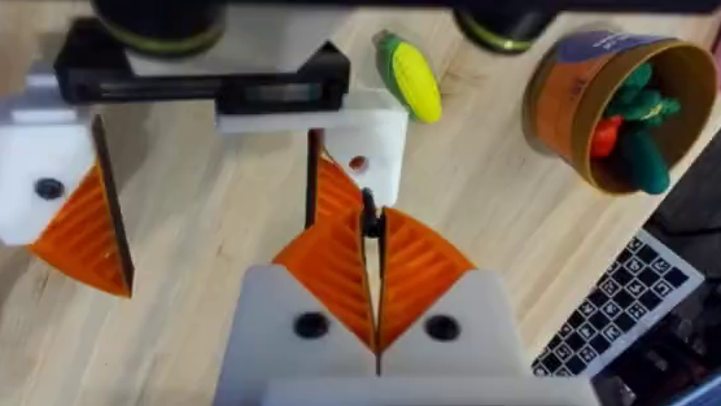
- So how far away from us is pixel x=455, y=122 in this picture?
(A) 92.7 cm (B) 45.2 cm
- B
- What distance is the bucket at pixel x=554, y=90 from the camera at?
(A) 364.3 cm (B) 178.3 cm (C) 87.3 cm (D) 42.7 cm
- D
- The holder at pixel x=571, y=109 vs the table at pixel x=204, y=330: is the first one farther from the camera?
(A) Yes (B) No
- B
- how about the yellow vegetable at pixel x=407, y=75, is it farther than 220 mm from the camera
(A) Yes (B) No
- A
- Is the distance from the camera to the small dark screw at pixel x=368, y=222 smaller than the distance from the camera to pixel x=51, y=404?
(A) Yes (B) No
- A
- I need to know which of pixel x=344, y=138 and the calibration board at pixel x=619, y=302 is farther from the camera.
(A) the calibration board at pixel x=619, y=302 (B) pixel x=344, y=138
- A
